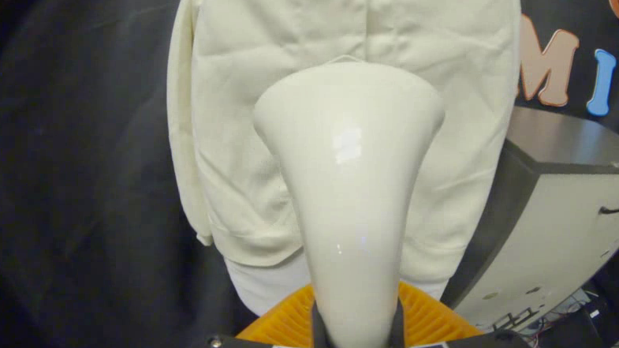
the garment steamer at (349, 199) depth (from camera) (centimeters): 9
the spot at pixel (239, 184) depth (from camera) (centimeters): 29
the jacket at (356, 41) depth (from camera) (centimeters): 21
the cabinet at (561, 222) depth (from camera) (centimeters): 23
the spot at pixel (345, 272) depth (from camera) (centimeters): 9
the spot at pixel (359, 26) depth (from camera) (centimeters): 20
